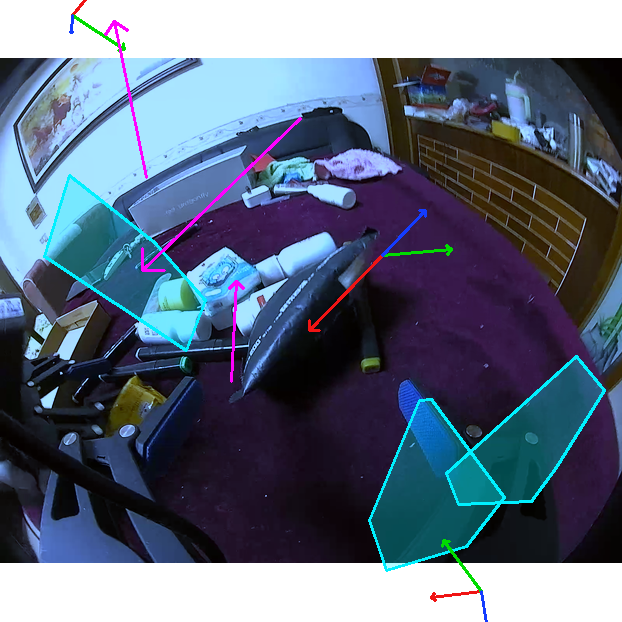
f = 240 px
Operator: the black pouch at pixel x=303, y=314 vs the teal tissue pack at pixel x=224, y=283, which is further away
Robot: The teal tissue pack.
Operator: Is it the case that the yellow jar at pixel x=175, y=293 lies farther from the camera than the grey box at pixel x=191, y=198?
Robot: No.
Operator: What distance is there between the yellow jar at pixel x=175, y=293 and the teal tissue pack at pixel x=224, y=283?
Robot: 70 mm.
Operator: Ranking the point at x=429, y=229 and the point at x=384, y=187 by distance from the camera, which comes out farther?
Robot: The point at x=384, y=187.
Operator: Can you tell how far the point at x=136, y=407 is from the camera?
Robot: 148 mm.
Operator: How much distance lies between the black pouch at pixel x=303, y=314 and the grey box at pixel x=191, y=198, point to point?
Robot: 442 mm.
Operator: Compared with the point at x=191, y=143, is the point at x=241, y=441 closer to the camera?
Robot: Yes.
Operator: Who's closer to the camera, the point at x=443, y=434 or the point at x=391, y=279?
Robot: The point at x=443, y=434.
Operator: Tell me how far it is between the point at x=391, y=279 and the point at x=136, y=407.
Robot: 249 mm.
